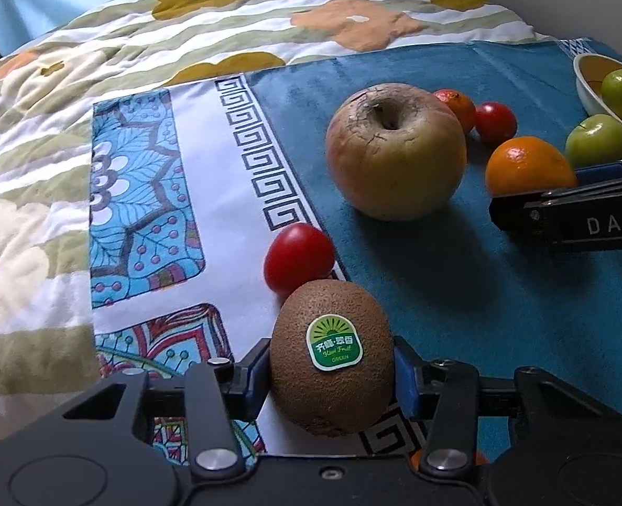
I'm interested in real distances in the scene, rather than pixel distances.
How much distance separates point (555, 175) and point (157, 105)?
0.908 feet

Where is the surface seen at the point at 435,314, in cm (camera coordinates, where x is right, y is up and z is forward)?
(5.9, -2.9, 17.9)

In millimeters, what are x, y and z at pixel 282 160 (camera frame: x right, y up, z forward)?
(-18, 57, 238)

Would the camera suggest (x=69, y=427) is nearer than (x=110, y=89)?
Yes

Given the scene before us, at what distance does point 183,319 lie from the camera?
177mm

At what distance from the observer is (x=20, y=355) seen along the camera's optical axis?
0.346 meters

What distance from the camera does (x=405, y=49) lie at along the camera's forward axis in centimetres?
32.6

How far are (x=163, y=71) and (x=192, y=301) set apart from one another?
652 mm

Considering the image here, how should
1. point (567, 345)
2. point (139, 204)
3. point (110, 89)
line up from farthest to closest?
point (110, 89)
point (139, 204)
point (567, 345)

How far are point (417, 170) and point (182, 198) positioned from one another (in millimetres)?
134

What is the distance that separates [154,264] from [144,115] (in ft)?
0.456

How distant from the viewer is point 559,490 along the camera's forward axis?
45 mm

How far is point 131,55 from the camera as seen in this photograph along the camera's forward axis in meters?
0.717

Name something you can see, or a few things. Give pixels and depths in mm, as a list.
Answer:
- red tomato (298, 257): 172 mm
- blue cloth (523, 325): 173 mm
- brown kiwi (331, 356): 124 mm

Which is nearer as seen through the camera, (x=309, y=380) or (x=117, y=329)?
(x=309, y=380)

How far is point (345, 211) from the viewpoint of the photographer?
0.215m

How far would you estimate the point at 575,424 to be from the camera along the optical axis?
0.061 metres

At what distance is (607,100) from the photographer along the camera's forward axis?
267mm
